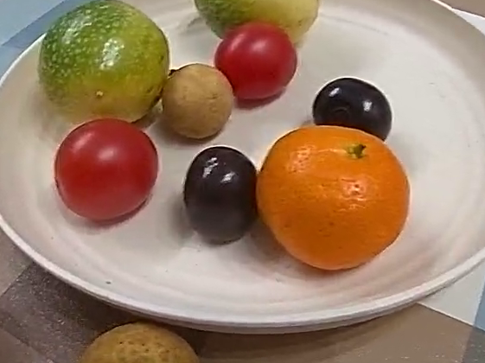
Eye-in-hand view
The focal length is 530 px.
Query: Is the width of the brown longan seen at column 196, row 102 over 50 millimetres? Format: JSON
Result: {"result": false}
Query: right or left: where does the plate seen at column 471, row 67 have to go to get to the brown longan seen at column 196, row 102? Format: JSON
Result: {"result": "left"}
